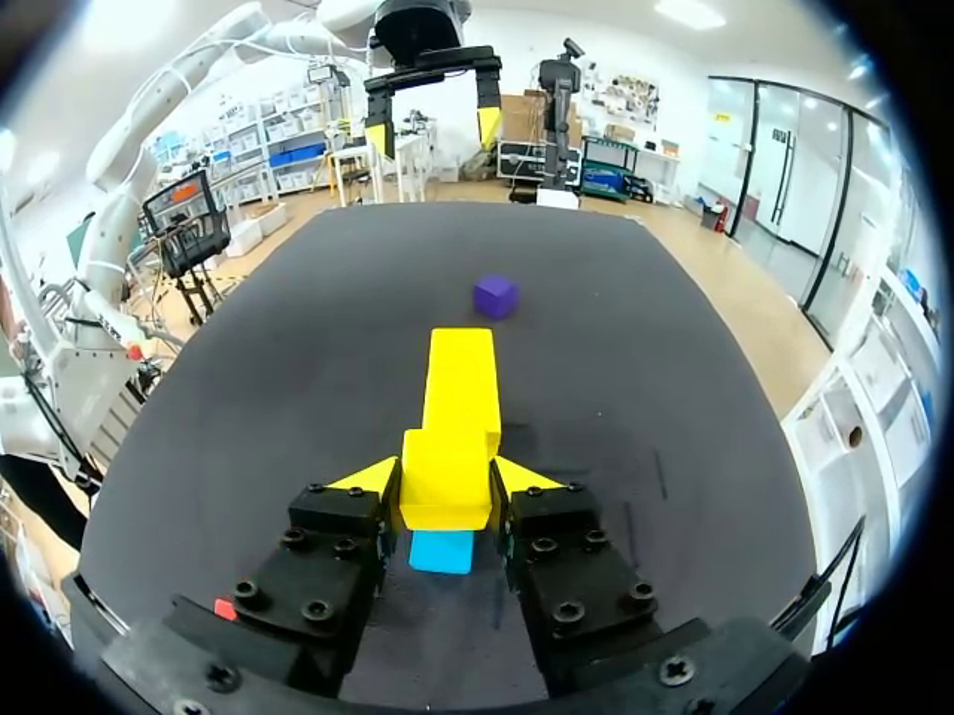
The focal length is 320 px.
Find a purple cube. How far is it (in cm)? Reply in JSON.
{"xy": [495, 294], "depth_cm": 28.9}
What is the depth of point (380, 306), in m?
0.324
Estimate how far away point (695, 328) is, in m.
0.288
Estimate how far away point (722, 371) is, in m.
0.239
